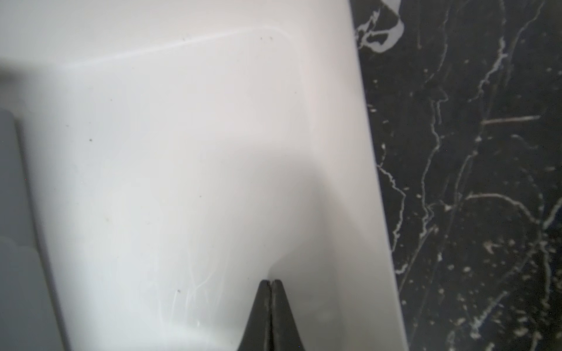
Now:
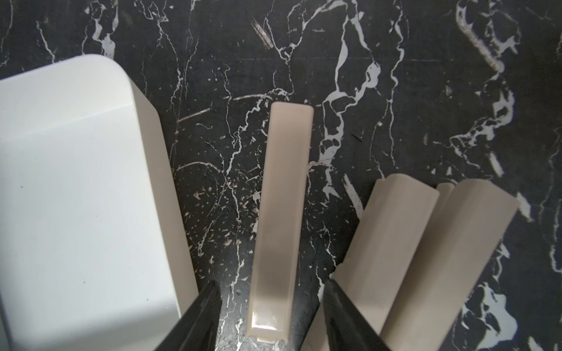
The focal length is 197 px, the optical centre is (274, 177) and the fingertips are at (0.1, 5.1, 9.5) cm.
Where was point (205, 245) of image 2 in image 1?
[485, 324]
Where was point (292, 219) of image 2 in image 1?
out of view
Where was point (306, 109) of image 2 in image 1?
out of view
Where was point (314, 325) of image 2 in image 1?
out of view
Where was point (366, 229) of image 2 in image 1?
out of view
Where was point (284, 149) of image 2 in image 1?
out of view
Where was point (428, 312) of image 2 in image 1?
out of view
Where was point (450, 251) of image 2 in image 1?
out of view
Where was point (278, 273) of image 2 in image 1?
out of view
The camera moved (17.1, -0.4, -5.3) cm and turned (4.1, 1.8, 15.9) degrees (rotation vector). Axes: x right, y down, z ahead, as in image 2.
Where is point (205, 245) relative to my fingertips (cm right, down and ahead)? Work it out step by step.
Same point in image 1: (485, 324)
Lens distortion: small
Without the rotation = (485, 324) rotated by (-4.1, -1.8, -15.9) degrees = (515, 276)
Parallax in x = 515 - 205 = 310 px
Pixels from centre = 515 - 274 = 241 px
Depth = (focal length × move right - pixels from centre × move ahead) / parallax = (197 × 17.1 - 241 × (-5.3)) / 310 = (3368.7 - (-1277.3)) / 310 = 4646 / 310 = 15.0 cm
Right of the camera ≈ -5.3 cm
Down from the camera ≈ 4.8 cm
From the fingertips = (right, down, depth) - fingertips = (-5.3, 4.8, 15.0) - (0.1, 5.1, 9.5) = (-5.4, -0.3, 5.5) cm
Is that point where the fingertips would close? no
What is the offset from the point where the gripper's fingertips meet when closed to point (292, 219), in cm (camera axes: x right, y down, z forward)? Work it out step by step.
Same point in image 1: out of view, so can't triangulate
Depth by eye ≈ 11.9 cm
Right of the camera = (x - centre x) × depth / focal length = (292 - 274) × 11.9 / 197 = 1.1 cm
Down from the camera = (y - centre y) × depth / focal length = (219 - 177) × 11.9 / 197 = 2.5 cm
From the fingertips = (right, down, depth) - fingertips = (1.1, 2.5, 11.9) - (0.1, 5.1, 9.5) = (1.0, -2.6, 2.4) cm
Is that point where the fingertips would close? no
